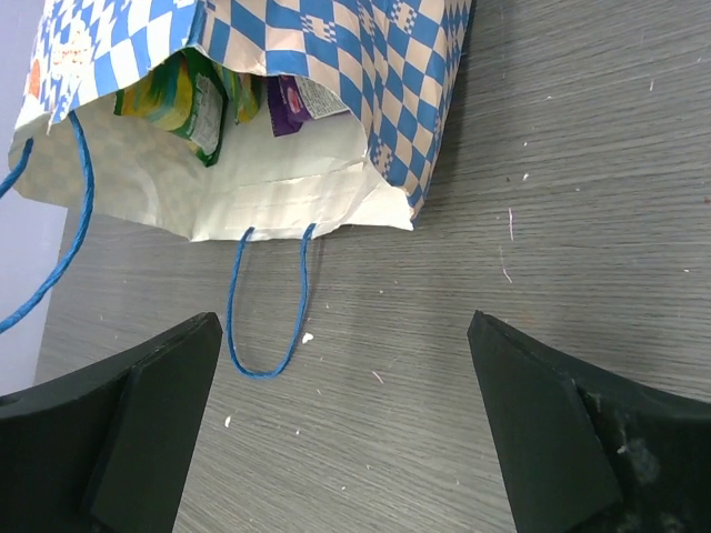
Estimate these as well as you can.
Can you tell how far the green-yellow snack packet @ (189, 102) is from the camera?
36.6 centimetres
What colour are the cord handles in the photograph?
The cord handles are blue.
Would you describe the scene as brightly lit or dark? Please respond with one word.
Bright
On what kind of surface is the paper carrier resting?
A grey, wood-grain surface
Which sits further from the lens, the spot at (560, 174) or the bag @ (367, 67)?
the spot at (560, 174)
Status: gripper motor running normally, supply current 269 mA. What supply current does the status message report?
The status message reports a supply current of 269 mA.
